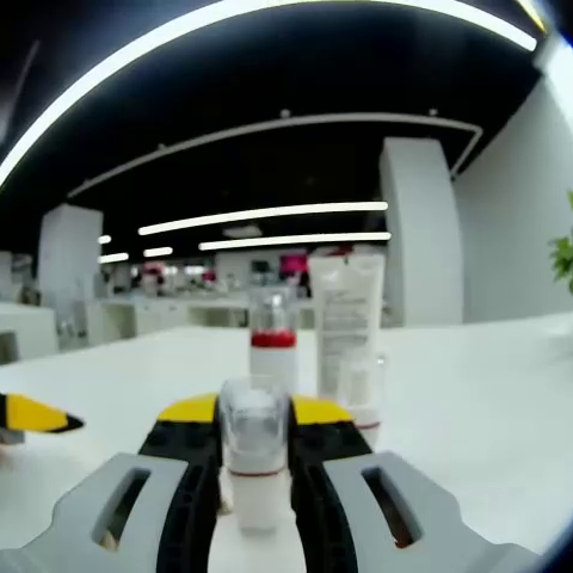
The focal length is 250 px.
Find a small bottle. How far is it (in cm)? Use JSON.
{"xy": [273, 367], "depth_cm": 18.3}
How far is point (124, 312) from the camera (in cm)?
326.3
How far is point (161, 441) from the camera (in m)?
0.07
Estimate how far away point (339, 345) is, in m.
0.18
